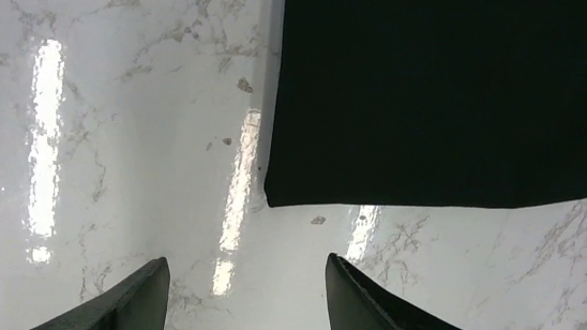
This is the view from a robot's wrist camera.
How far to the left or right of where the gripper is pointing is the black cloth at pixel column 433, row 84? A rough figure will do. Spell it out. Five inches to the right.
What's the distance from my viewpoint to the black cloth at pixel column 433, row 84? A rough figure will do. Spell it out. Eleven inches.
